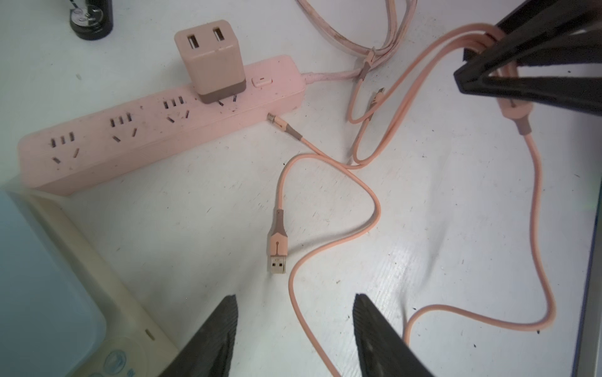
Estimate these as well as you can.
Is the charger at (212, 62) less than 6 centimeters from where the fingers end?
Nope
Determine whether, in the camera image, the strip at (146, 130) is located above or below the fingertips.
Above
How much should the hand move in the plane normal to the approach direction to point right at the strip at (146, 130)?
Left 12.2 centimeters, up 4.8 centimeters
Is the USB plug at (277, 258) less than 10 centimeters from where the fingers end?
Yep
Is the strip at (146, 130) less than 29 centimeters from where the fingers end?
Yep
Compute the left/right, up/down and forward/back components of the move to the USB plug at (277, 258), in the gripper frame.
Left 1.7 centimeters, down 4.3 centimeters, forward 7.1 centimeters
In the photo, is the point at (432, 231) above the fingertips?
Yep
